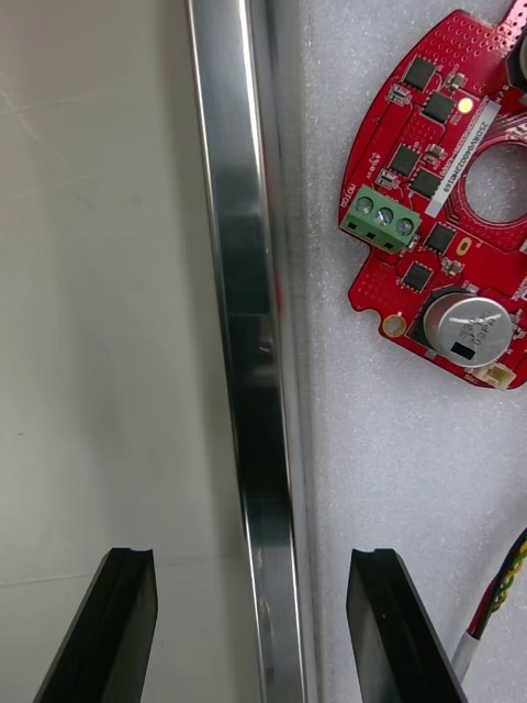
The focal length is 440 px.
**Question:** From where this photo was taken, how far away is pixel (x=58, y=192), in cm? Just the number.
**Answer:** 11

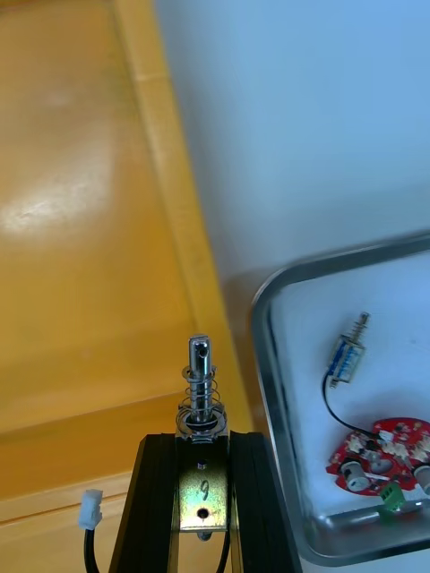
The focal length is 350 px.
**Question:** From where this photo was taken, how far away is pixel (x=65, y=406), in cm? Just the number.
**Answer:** 27

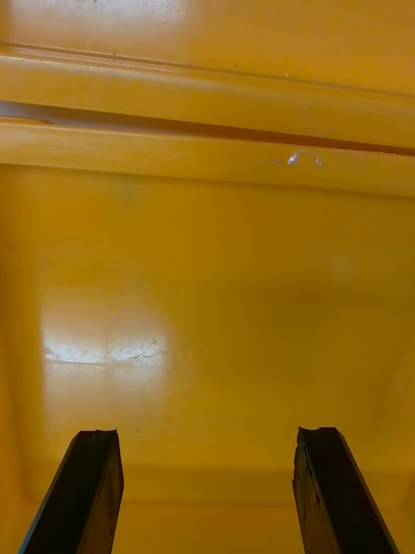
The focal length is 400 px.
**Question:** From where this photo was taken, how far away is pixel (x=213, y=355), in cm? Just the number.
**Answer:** 25

